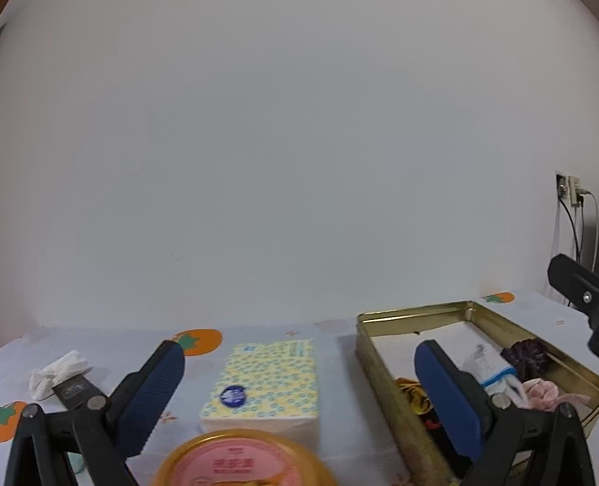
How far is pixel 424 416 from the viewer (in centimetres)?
17.4

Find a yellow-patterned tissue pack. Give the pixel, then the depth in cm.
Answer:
(261, 383), 20.6 cm

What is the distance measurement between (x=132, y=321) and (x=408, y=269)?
520mm

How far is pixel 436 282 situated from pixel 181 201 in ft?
1.573

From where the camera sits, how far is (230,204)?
428mm

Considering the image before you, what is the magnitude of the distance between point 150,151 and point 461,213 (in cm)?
57.2

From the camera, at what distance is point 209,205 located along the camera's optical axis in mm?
424

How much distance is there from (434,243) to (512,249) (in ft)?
0.774

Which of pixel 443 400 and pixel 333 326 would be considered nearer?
pixel 443 400

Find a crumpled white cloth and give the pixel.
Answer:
(57, 370)

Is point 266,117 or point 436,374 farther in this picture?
point 266,117

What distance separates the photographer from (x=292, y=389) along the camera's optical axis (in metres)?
0.197

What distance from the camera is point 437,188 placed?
1.496ft

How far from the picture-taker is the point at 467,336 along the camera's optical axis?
323mm

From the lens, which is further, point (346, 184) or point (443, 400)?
point (346, 184)

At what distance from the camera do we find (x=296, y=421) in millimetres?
164

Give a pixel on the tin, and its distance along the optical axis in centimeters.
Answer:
(415, 316), 36.8 centimeters

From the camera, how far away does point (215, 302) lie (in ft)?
1.467

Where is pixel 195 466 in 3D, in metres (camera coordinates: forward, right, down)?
(0.115, -0.062, 0.131)

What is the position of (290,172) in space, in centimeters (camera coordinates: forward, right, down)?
(42.9, -1.5, -11.2)

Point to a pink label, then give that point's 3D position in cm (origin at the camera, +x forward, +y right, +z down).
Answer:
(243, 484), at (10.5, -3.1, 13.0)
